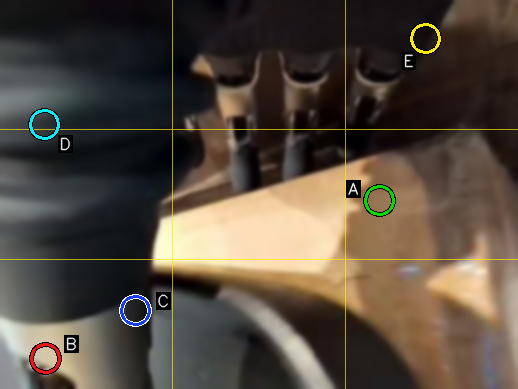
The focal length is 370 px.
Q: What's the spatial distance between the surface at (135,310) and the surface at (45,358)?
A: 1.6 centimeters.
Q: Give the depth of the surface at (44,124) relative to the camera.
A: 4.5 centimeters.
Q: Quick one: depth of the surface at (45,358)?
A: 6.3 centimeters.
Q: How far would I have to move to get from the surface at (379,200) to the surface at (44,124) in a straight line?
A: 9.8 centimeters.
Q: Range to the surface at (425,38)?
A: 8.4 centimeters.
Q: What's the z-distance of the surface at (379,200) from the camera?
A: 11.9 centimeters.
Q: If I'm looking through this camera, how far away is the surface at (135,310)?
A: 6.7 centimeters.
